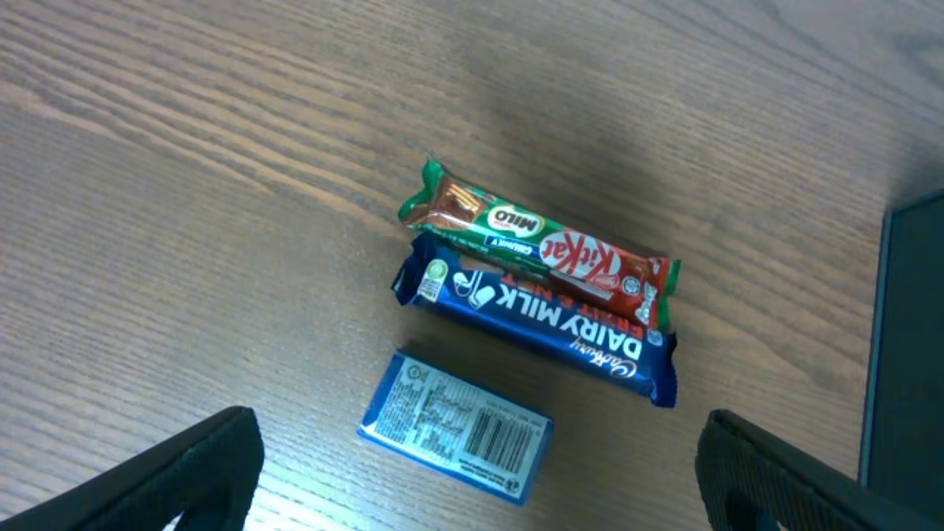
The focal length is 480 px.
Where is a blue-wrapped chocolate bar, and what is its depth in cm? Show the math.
Location: (444, 282)
Edges: (403, 264), (674, 371)
Span in pixels = sqrt((674 - 403)^2 + (371 - 264)^2) = 291 px
True span: about 13.8 cm
Depth = focal length * true span / span in pixels = 480 * 13.8 / 291 = 22.8 cm
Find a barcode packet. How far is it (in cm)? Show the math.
Location: (466, 432)
Edges: (376, 392), (538, 463)
Span in pixels = sqrt((538 - 376)^2 + (463 - 392)^2) = 177 px
True span: about 7.4 cm
Depth = focal length * true span / span in pixels = 480 * 7.4 / 177 = 20.1 cm
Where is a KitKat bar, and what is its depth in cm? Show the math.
Location: (624, 280)
Edges: (418, 193), (668, 296)
Span in pixels = sqrt((668 - 418)^2 + (296 - 193)^2) = 270 px
True span: about 13.3 cm
Depth = focal length * true span / span in pixels = 480 * 13.3 / 270 = 23.6 cm
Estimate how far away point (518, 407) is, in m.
0.21
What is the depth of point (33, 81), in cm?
24.0
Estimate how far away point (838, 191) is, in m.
0.29
